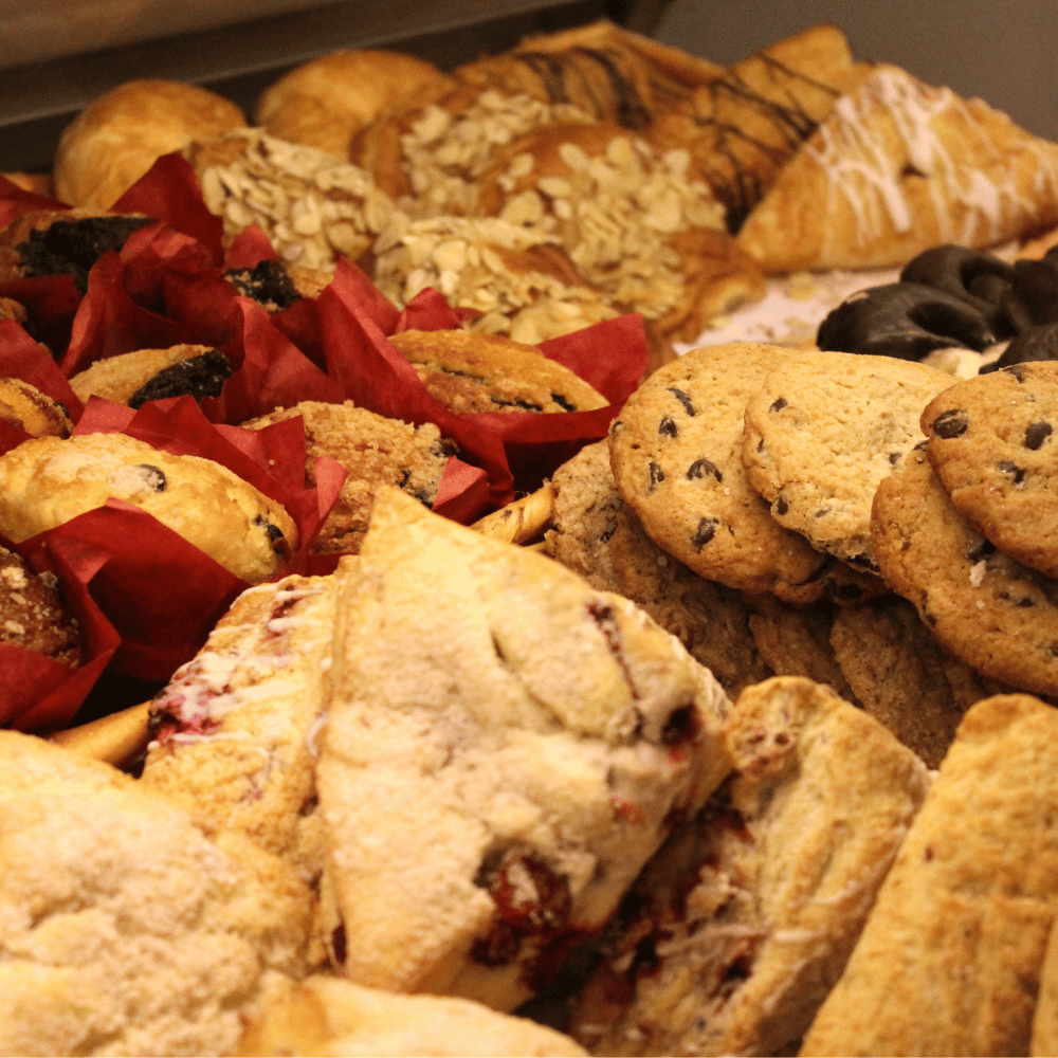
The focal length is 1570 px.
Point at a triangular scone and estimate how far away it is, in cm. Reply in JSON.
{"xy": [494, 759], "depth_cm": 37.0}
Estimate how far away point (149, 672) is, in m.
0.47
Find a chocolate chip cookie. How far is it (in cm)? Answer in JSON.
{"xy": [710, 473], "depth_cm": 47.9}
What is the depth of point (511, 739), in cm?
37.0
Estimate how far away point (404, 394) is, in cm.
55.8
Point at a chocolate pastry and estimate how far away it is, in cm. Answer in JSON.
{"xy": [905, 323], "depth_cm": 64.4}
